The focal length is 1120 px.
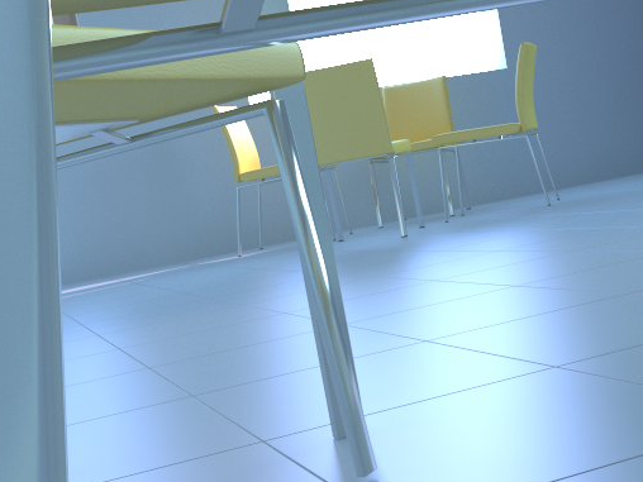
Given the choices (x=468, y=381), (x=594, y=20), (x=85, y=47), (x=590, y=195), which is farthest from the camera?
(x=594, y=20)

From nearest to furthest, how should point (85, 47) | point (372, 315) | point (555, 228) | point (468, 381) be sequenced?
point (85, 47), point (468, 381), point (372, 315), point (555, 228)

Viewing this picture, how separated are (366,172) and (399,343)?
4301mm

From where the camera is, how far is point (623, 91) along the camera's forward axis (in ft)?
21.0

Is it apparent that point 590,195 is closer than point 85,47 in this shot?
No

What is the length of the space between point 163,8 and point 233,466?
15.7ft

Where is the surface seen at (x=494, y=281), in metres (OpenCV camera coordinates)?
(0.35, 0.08, 2.27)

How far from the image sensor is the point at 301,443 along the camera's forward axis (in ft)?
3.71

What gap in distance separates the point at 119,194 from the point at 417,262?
2.79m

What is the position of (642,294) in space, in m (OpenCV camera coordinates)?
(0.50, 0.08, 1.72)

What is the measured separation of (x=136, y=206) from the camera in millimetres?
5580

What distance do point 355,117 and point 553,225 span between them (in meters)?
1.13

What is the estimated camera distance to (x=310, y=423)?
122cm

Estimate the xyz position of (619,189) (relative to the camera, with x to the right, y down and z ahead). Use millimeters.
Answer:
(1368, -239, 5095)

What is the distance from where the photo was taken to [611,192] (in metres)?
4.88

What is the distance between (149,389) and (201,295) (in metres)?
1.61

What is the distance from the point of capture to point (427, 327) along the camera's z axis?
5.88 feet

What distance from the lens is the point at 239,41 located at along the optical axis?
0.43 metres

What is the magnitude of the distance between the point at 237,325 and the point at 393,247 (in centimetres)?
163

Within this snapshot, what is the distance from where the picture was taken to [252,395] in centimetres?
146

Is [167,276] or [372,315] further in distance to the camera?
[167,276]

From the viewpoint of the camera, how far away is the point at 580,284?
1.98 m

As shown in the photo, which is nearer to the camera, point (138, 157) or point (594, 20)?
point (138, 157)
